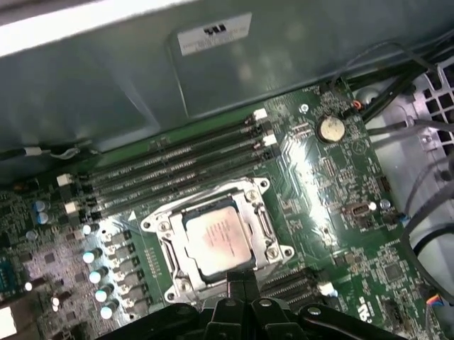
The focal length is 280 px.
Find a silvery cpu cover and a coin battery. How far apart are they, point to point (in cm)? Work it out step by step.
Silvery cpu cover: pixel (264, 225), depth ≈ 21.1 cm
Coin battery: pixel (330, 128), depth ≈ 22.1 cm
Offset in the image plane ≈ 9.1 cm
Depth offset = 22.1 - 21.1 = 1.0 cm
Distance = √(offset in the image plane² + depth offset²) = √(9.1² + 1.0²) = 9.2 cm
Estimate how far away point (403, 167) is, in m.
0.242
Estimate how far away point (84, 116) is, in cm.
15.0
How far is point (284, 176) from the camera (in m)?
0.222
